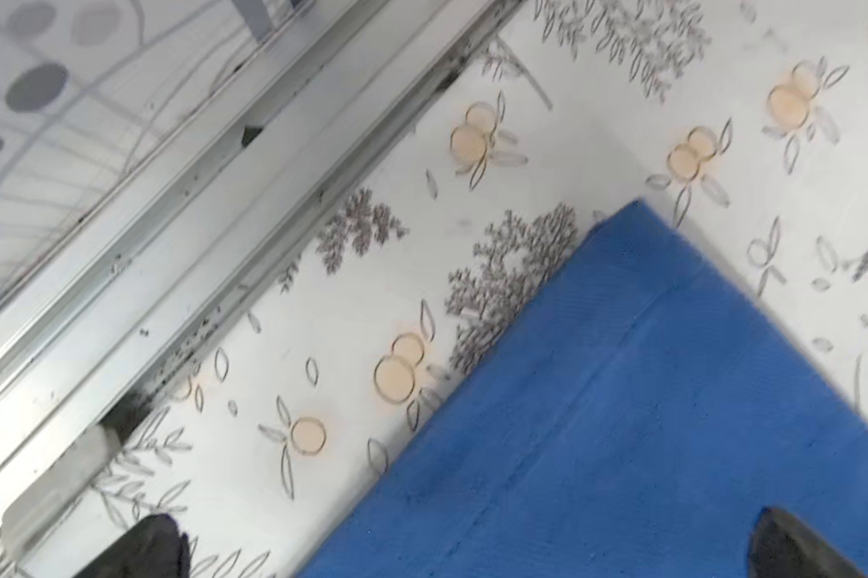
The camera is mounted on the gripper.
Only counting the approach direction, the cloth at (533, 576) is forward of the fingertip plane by 2.8 cm.
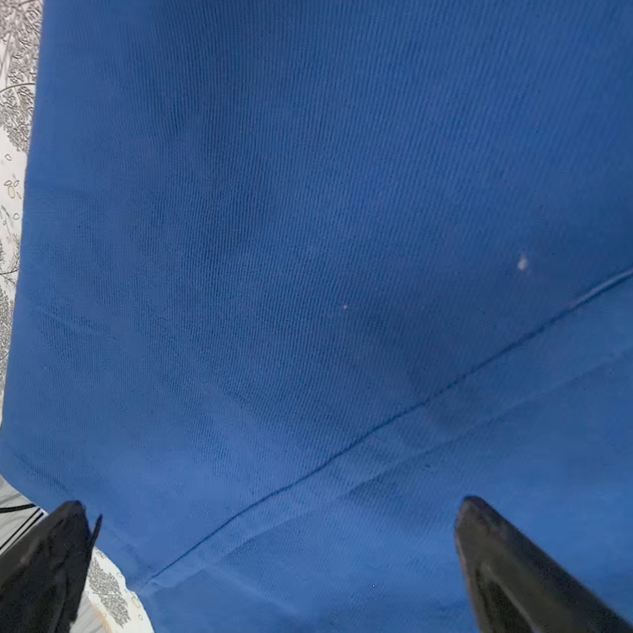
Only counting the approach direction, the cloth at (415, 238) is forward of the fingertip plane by 4.3 cm.
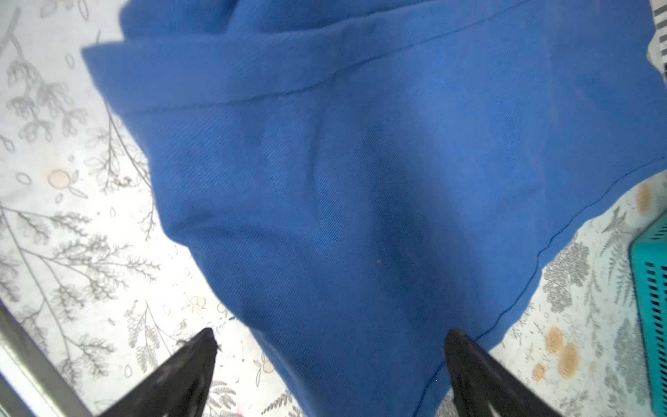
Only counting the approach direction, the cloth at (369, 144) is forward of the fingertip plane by 8.8 cm.
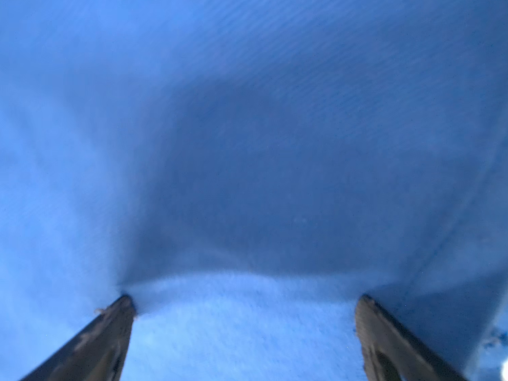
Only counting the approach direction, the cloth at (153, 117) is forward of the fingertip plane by 1.5 cm.
